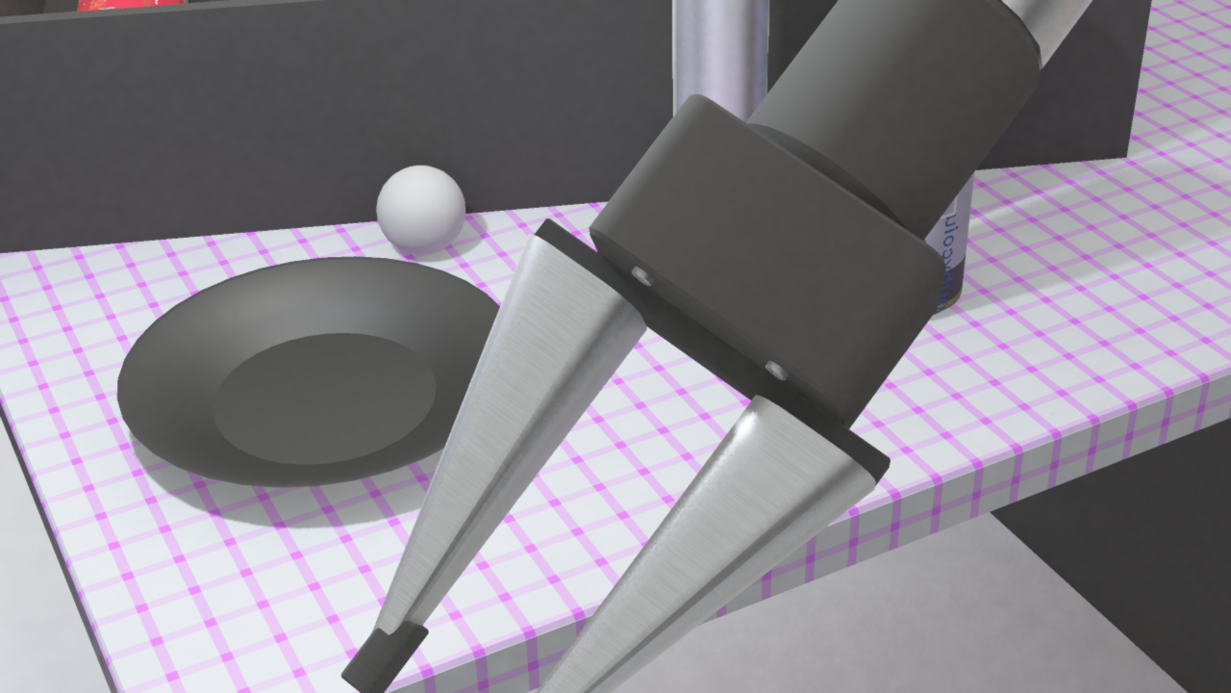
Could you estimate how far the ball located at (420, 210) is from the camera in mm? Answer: 837
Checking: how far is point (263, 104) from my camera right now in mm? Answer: 848
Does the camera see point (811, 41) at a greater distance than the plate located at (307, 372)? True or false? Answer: False
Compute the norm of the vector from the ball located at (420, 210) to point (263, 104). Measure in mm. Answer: 93
